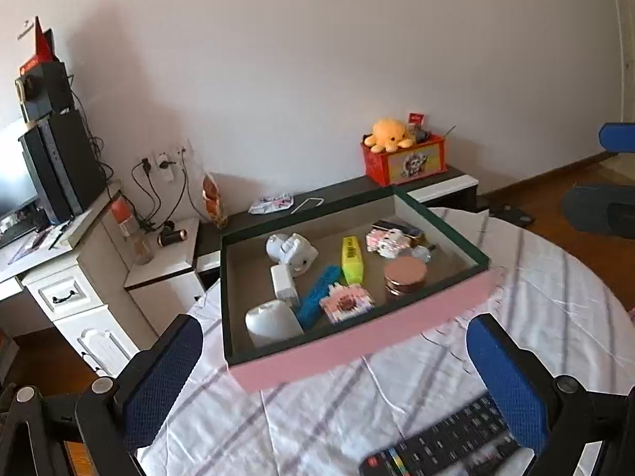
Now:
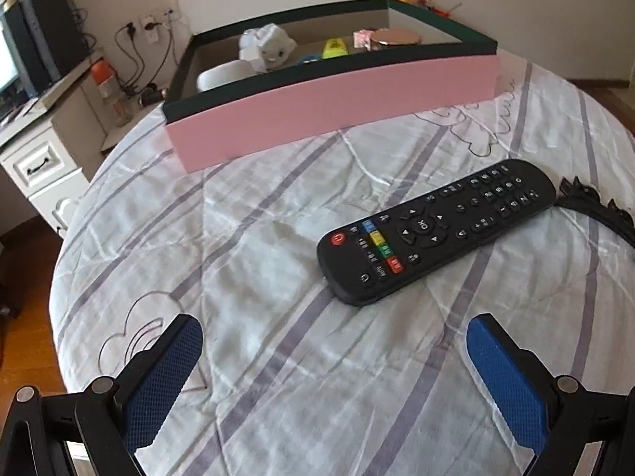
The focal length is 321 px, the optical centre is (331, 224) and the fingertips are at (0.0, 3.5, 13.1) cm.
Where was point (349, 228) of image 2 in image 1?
[379, 453]
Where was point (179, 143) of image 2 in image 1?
[240, 378]
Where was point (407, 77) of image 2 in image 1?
[415, 313]
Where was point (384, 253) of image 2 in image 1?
[402, 472]
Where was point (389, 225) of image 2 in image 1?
[406, 453]
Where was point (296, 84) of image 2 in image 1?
[330, 336]
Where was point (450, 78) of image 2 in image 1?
[450, 302]
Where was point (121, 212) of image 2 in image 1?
[197, 425]
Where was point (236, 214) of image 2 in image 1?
[296, 438]
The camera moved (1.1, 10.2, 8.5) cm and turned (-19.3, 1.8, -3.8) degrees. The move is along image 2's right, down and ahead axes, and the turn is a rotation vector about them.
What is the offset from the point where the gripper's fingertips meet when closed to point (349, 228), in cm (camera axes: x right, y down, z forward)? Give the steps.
Match in image 1: (379, 453)
Lens distortion: too large to triangulate
Estimated depth: about 16.3 cm
Right of the camera = (x - centre x) * depth / focal length = (349 - 331) * 16.3 / 321 = 0.9 cm
Down from the camera = (y - centre y) * depth / focal length = (228 - 224) * 16.3 / 321 = 0.2 cm
From the fingertips = (right, down, depth) - fingertips = (0.9, 0.2, 16.3) - (0.0, 3.5, 13.1) = (0.9, -3.3, 3.2) cm
If I closed now, would that point be between the fingertips? no
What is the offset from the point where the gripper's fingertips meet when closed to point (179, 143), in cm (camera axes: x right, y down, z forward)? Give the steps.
Match in image 1: (240, 378)
Lens distortion: too large to triangulate
Estimated depth: about 21.0 cm
Right of the camera: about -11.1 cm
Down from the camera: about -5.9 cm
From the fingertips = (right, down, depth) - fingertips = (-11.1, -5.9, 21.0) - (0.0, 3.5, 13.1) = (-11.1, -9.4, 7.9) cm
If I closed now, would that point be between the fingertips? no
